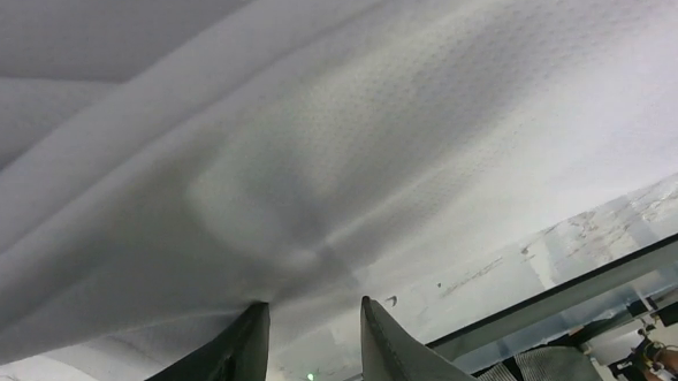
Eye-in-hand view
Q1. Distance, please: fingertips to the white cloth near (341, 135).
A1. 7.3 cm

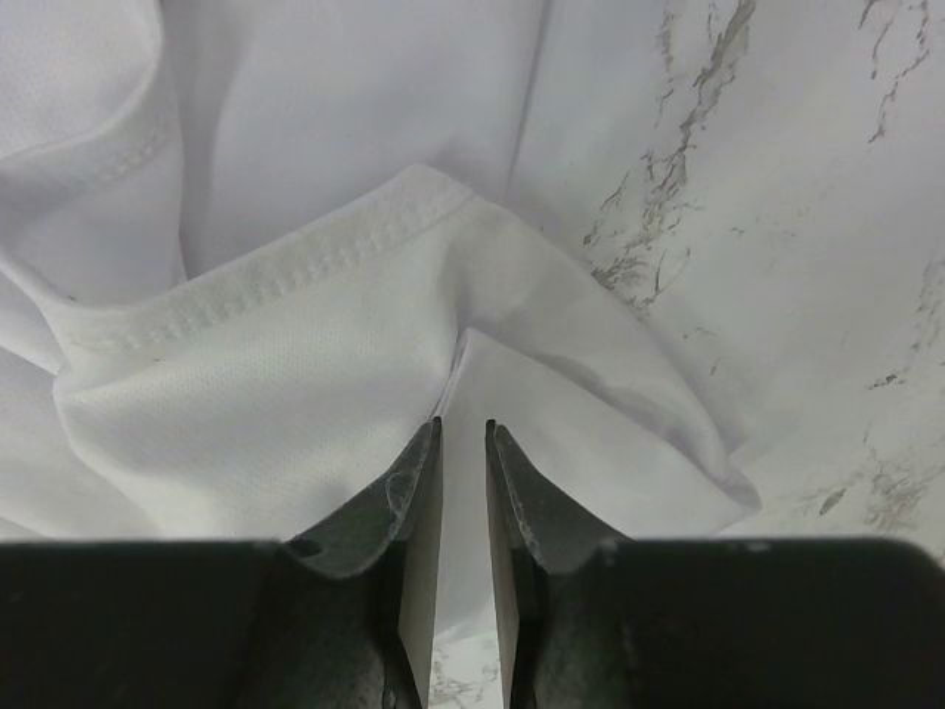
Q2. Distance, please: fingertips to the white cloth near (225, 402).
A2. 5.9 cm

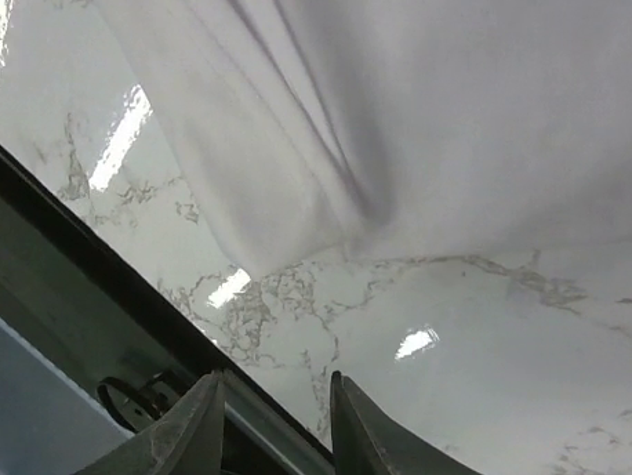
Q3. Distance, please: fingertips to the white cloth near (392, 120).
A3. 9.1 cm

